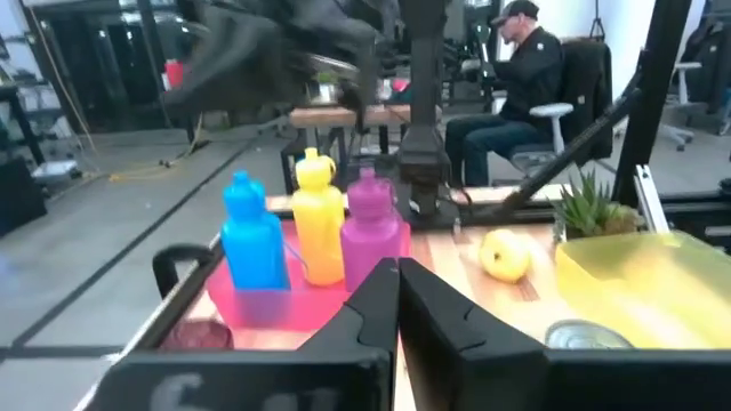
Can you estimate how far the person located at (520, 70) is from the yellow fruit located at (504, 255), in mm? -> Approx. 1828 millimeters.
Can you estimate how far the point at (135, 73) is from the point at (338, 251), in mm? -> Approx. 5024 millimeters.
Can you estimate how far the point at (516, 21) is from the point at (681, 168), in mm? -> Approx. 2089 millimeters.
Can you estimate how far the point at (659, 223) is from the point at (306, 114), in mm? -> Approx. 1583 millimeters.
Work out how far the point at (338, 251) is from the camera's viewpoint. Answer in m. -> Approx. 0.524 meters.
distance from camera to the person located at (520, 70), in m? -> Approx. 2.019 meters.
